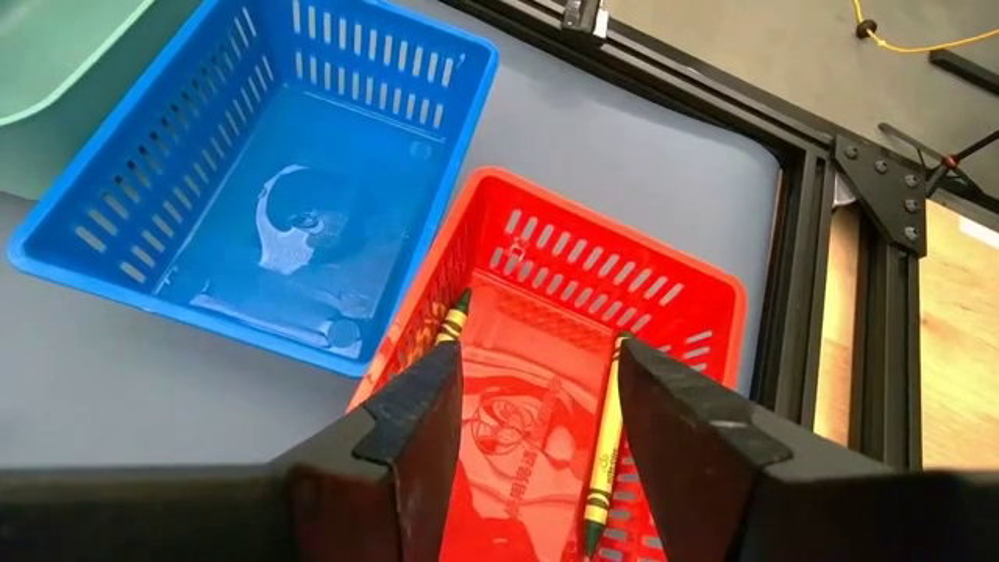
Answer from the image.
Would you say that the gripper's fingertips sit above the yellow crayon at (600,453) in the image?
Yes.
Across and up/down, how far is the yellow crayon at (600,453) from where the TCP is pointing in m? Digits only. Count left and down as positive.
-0.030, +0.082
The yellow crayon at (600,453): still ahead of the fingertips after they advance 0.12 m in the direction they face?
No.
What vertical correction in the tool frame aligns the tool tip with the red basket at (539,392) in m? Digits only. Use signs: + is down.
+0.066
